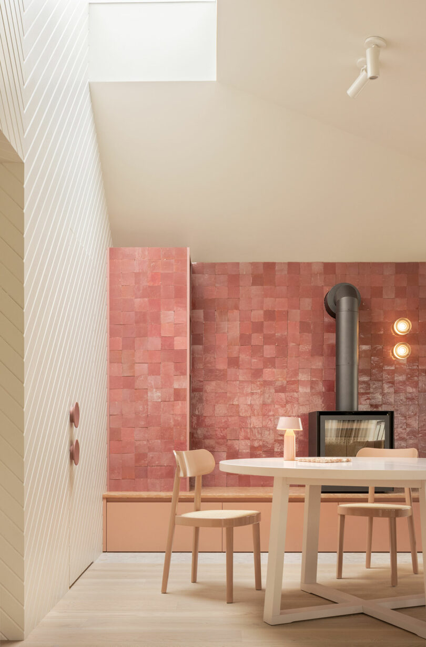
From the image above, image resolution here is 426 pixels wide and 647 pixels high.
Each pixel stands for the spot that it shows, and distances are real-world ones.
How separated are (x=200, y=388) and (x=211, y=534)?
1.33 meters

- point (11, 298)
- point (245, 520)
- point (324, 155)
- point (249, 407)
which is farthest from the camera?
point (249, 407)

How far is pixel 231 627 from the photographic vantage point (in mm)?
2896

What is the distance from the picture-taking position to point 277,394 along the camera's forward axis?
18.0 feet

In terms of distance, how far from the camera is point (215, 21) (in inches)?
166

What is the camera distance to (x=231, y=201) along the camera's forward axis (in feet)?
16.5

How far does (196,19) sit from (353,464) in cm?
314

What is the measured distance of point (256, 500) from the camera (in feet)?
15.4

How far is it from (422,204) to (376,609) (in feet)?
10.5

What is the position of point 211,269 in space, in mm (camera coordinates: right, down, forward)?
(-12, -492, 5609)

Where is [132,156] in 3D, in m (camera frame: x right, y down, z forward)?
(-0.61, -1.27, 4.72)

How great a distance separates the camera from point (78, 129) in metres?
3.96

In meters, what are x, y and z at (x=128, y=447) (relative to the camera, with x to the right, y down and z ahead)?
(-0.69, 1.00, 5.01)

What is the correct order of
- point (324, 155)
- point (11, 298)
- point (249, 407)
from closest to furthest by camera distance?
point (11, 298), point (324, 155), point (249, 407)

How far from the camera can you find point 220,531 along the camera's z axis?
465cm

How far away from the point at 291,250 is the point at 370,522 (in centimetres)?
243

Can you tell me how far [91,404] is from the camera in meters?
4.32

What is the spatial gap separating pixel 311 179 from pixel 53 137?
2226mm

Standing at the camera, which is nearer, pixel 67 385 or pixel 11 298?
pixel 11 298

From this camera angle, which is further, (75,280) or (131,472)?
(131,472)

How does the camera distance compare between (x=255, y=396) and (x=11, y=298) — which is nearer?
(x=11, y=298)

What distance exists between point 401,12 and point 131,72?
1.92 meters

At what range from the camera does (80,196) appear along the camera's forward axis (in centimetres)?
401
